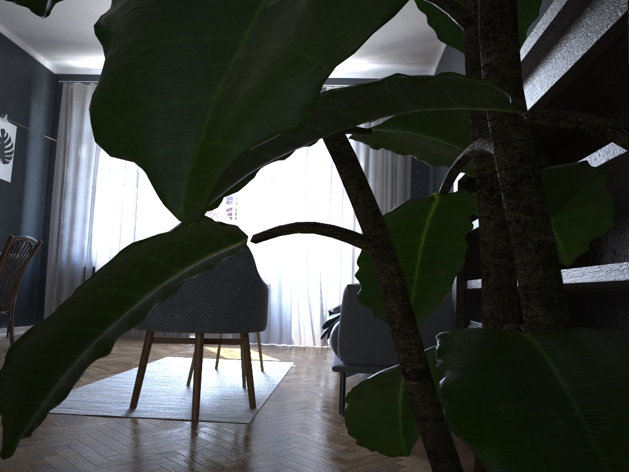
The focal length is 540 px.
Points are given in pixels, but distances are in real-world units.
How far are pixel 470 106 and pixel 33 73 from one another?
21.8 feet

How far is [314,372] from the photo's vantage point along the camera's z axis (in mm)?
3762

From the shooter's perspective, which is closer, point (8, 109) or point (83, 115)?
point (8, 109)

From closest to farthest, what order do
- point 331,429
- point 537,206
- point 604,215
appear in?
point 537,206 → point 604,215 → point 331,429

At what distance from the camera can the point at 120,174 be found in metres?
5.95

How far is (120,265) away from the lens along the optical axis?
266 millimetres

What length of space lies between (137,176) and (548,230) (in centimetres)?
606

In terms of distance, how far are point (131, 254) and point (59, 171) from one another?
6.37m

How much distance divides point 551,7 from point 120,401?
2.34m

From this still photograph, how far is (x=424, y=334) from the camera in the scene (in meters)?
2.39

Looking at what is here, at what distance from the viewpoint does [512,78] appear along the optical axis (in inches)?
9.6

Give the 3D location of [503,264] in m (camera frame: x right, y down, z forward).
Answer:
(0.10, 0.01, 0.28)

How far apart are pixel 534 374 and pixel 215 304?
7.18 ft

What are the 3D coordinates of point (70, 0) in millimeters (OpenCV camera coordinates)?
(-2117, -2124, 4735)

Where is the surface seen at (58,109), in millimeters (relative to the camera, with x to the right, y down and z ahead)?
(-2924, -1549, 6226)

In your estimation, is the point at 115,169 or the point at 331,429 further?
the point at 115,169

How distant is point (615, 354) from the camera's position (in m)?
0.19

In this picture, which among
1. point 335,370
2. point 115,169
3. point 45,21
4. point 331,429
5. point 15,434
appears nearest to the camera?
point 15,434

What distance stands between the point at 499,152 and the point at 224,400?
260 centimetres

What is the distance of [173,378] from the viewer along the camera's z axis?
10.6 ft

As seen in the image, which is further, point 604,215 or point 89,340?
point 604,215

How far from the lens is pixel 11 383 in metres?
0.26

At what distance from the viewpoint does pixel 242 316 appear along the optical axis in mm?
2381
